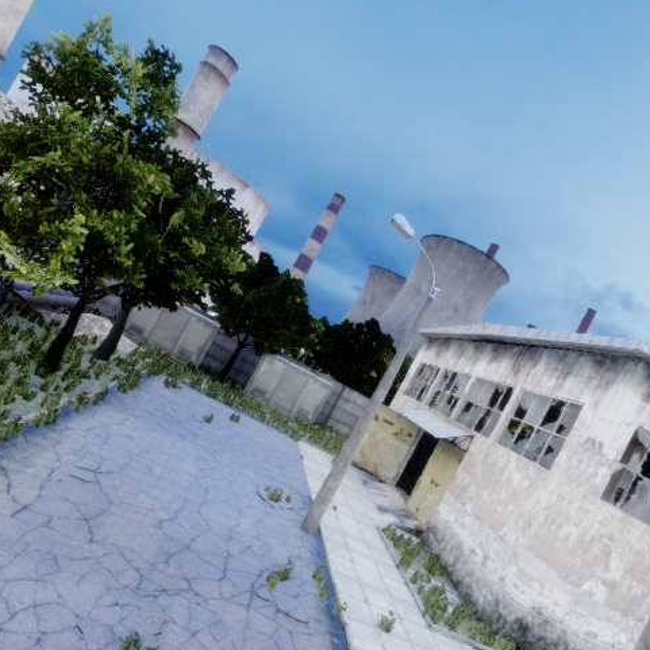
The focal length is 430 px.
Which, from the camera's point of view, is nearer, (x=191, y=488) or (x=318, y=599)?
(x=318, y=599)

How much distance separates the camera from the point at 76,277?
12152mm

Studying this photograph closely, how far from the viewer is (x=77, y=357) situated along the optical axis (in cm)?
1852

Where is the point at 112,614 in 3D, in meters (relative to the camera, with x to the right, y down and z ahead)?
(-3.40, 4.68, 6.89)

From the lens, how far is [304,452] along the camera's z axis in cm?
2352

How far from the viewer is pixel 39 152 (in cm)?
1048

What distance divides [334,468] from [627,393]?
31.1 feet

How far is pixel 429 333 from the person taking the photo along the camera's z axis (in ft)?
96.7

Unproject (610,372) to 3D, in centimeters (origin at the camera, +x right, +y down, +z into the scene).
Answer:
(948, 160, 1368)

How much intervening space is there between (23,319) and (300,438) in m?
15.2

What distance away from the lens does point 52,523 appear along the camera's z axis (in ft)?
27.3

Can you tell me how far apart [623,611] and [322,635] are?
35.5 feet

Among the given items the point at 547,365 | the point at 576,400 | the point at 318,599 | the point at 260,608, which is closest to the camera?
the point at 260,608

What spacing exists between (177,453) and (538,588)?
12.3 metres

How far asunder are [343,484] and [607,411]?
12.6 m

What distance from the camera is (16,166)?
35.7ft

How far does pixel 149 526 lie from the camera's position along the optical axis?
383 inches

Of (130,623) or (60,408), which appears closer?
(130,623)

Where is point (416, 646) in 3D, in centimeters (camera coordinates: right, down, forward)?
(230, 802, 1010)

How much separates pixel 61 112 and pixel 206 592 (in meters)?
11.2

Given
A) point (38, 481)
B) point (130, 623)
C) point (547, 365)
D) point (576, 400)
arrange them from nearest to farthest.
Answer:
1. point (130, 623)
2. point (38, 481)
3. point (576, 400)
4. point (547, 365)

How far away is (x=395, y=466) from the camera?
24341 millimetres

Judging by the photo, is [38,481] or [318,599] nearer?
[38,481]
